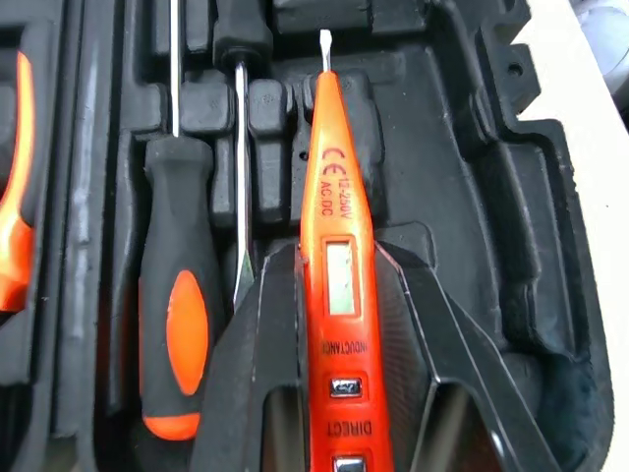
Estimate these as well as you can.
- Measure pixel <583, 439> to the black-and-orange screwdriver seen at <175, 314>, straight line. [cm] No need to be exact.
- My estimate is 12 centimeters.
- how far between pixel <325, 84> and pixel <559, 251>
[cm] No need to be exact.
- Looks like 9 centimeters.
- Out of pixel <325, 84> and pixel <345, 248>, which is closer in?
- The closer one is pixel <345, 248>.
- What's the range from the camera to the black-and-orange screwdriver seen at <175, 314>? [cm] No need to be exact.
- Close to 11 centimeters.
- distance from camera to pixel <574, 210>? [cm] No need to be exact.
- The depth is 12 centimeters.
